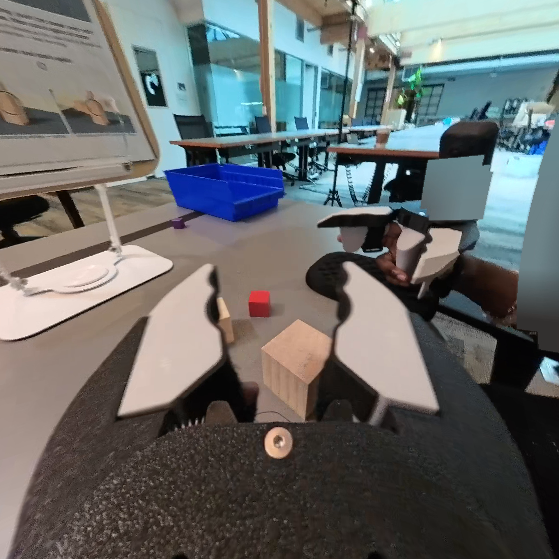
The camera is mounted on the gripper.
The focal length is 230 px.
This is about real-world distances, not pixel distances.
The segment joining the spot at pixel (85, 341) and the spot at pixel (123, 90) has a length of 354 mm.
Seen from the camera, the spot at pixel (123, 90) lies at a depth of 341 mm.
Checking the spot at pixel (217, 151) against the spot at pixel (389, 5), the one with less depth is the spot at pixel (217, 151).
